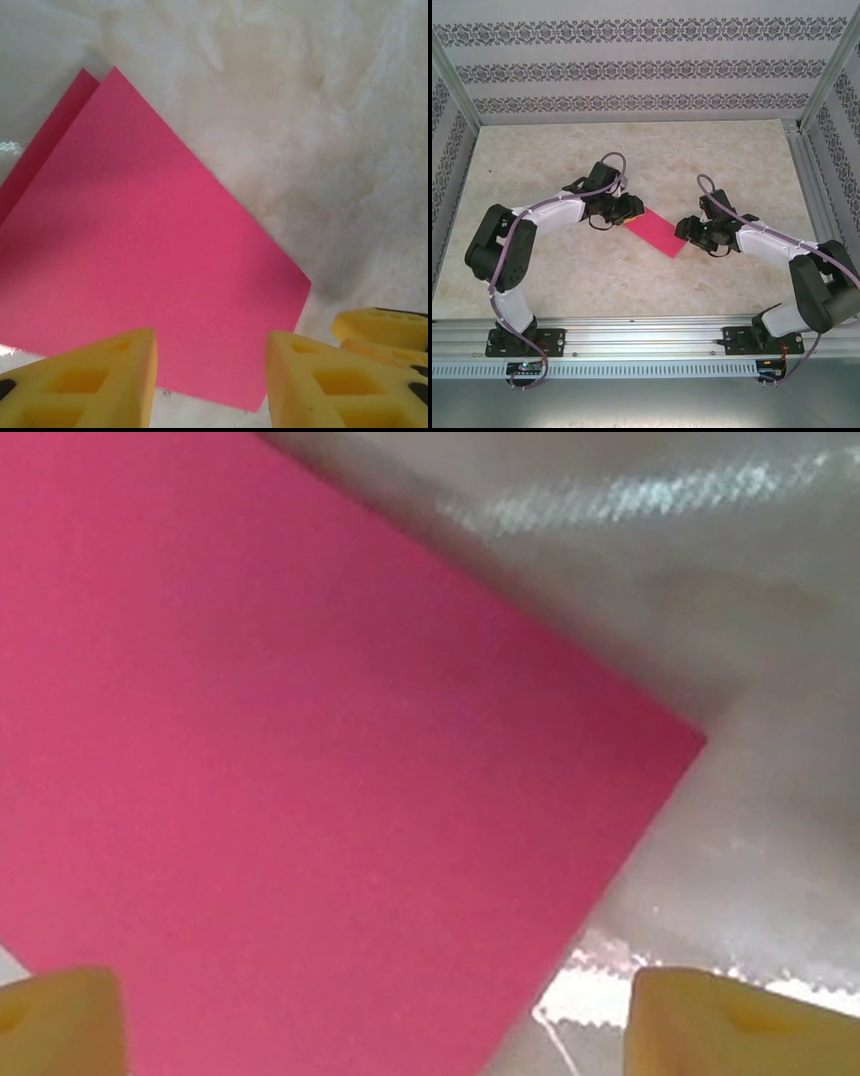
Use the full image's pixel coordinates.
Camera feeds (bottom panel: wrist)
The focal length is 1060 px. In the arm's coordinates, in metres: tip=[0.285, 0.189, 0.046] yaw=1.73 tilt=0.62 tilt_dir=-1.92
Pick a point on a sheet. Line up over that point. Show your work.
Sheet: at (103, 688)
Going straight down, the gripper lands at: (541, 872)
Gap right in the picture ≈ -0.070 m
Gap up in the picture ≈ 0.014 m
Picture right, in the arm's axes = (cos(yaw), sin(yaw)) = (cos(1.73), sin(1.73)) = (-0.159, 0.987)
Picture up, in the arm's axes = (-sin(yaw), cos(yaw)) = (-0.987, -0.159)
Move = gap right × picture right + gap up × picture up = -0.070 × (-0.159, 0.987) + 0.014 × (-0.987, -0.159) = (-0.003, -0.071) m
New position = tip + move = (0.285, 0.189) + (-0.003, -0.071) = (0.282, 0.118) m
Length of the move = √((-0.003)² + (-0.071)²) = 0.071 m
Lined up already (within 0.02 m)? 0.071 ≥ 0.02, so no
